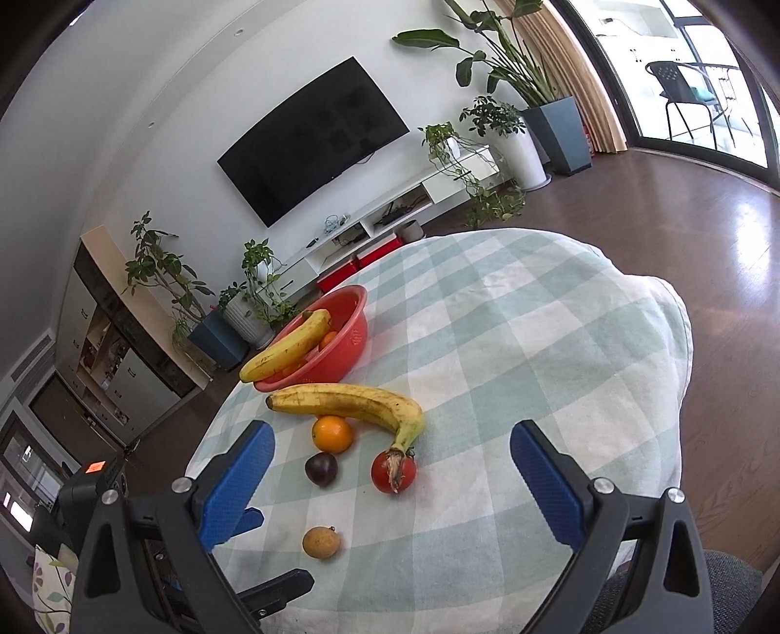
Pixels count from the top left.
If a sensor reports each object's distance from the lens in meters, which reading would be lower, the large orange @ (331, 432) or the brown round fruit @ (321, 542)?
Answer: the brown round fruit
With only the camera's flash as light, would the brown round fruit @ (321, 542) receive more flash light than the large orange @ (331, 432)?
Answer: yes
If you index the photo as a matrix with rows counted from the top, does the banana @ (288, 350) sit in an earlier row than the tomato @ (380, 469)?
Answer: yes
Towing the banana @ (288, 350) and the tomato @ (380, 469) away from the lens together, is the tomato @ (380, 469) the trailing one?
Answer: yes
